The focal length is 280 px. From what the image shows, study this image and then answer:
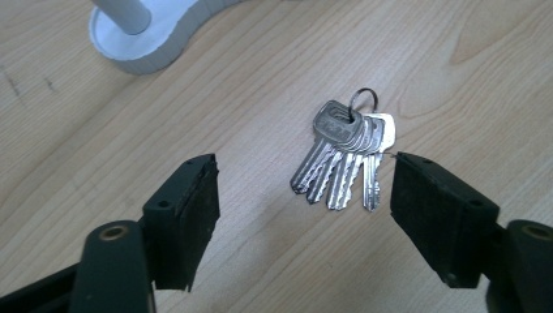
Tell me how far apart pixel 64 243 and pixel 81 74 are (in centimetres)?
10.4

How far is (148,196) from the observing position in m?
0.157

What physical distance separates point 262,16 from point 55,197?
0.164 m

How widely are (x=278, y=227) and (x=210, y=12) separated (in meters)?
0.137

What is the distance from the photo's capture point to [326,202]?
0.145 meters

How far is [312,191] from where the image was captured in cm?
14.7

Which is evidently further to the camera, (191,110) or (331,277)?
(191,110)

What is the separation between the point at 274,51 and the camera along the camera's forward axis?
0.551ft

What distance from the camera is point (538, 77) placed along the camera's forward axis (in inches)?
5.78

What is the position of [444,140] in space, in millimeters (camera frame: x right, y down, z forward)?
(88, -8, 146)

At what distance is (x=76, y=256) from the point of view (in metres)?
0.155

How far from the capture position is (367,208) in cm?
14.3

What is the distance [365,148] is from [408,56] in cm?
5.9

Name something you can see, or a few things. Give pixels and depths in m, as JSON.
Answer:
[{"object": "keys", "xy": [346, 153], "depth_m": 0.148}]

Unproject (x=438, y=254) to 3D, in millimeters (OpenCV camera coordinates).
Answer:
(45, 27, 76)

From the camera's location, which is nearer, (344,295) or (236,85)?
(344,295)

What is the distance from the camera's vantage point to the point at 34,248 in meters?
0.158

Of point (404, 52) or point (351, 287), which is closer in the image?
point (351, 287)
